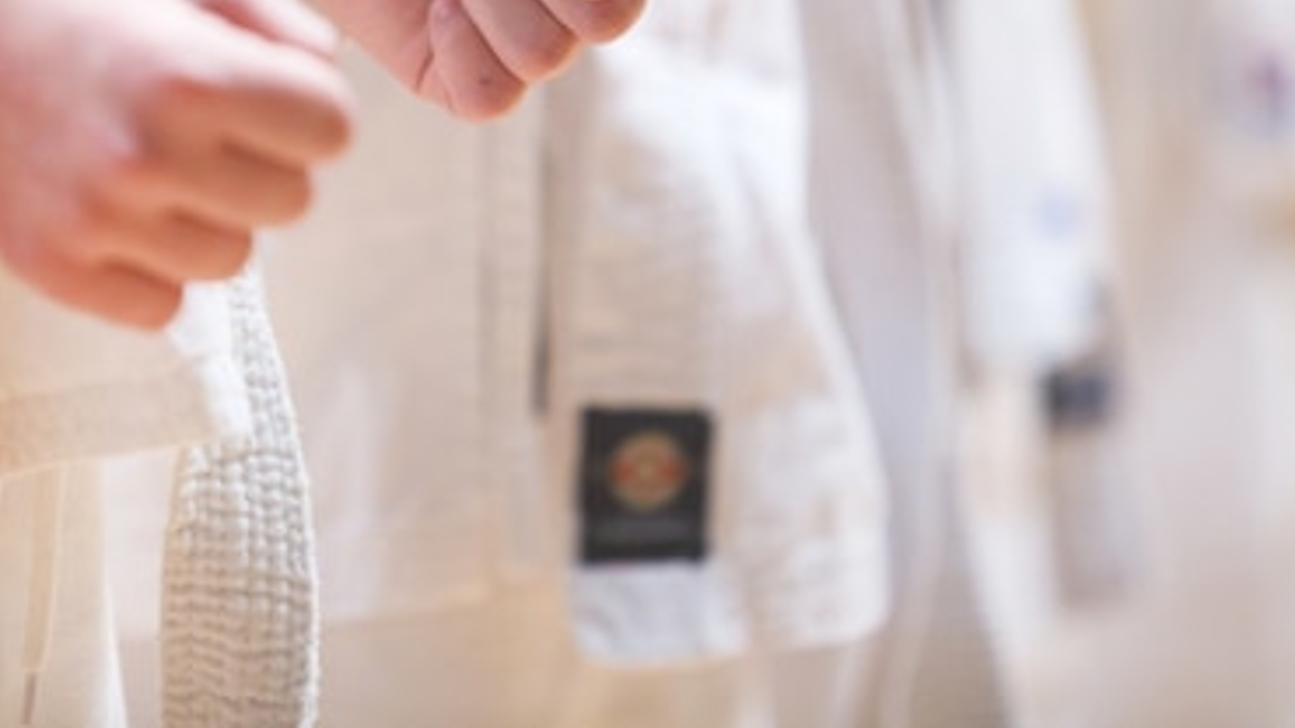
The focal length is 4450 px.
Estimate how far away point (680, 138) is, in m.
1.257
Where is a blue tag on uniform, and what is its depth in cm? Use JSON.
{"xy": [645, 484], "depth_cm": 125.7}
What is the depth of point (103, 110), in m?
0.833
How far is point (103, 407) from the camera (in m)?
0.941
